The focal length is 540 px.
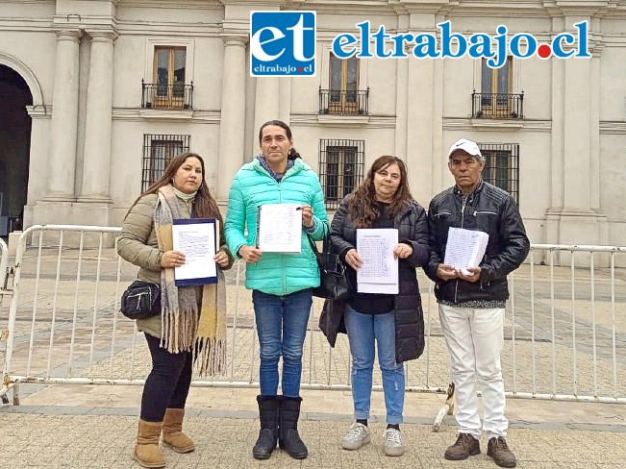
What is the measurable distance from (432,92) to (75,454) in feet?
64.6

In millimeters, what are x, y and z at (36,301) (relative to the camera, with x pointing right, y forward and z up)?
(-2614, 5040, -631)

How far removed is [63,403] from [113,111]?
60.8 ft

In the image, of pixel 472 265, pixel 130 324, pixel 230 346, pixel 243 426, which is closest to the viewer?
pixel 472 265

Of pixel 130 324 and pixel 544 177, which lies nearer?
pixel 130 324

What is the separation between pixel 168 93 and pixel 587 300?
1666 centimetres

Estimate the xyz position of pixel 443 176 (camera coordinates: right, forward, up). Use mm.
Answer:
(5103, 21030, 2270)

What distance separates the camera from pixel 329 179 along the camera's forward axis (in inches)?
844

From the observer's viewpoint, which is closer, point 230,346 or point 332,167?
point 230,346

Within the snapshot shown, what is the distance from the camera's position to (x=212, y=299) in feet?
11.9

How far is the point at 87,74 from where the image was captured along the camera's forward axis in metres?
20.9

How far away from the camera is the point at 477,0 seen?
69.1 ft

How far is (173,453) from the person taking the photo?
12.0 feet

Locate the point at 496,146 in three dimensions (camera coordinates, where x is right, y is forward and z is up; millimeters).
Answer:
(7236, 21258, 3467)

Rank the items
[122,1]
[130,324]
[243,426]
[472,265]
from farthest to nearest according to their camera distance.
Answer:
1. [122,1]
2. [130,324]
3. [243,426]
4. [472,265]

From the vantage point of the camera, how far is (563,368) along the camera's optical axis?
6304 mm

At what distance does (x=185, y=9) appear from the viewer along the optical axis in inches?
834

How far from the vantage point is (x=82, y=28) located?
67.2ft

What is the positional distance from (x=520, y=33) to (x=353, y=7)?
6.70m

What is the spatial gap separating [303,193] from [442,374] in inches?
131

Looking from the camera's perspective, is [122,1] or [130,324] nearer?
[130,324]

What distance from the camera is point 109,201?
2064cm

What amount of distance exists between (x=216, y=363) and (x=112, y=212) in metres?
18.7
